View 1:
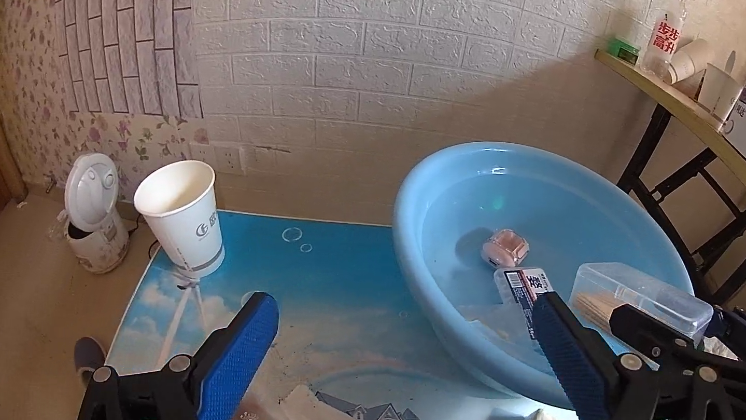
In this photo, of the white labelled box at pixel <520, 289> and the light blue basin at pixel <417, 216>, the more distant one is the white labelled box.
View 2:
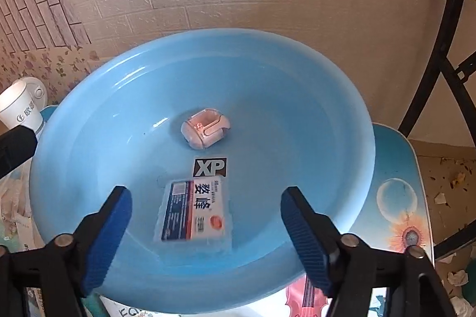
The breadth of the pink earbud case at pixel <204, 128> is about 0.046 metres.
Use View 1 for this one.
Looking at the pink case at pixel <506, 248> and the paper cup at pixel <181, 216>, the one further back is the pink case.
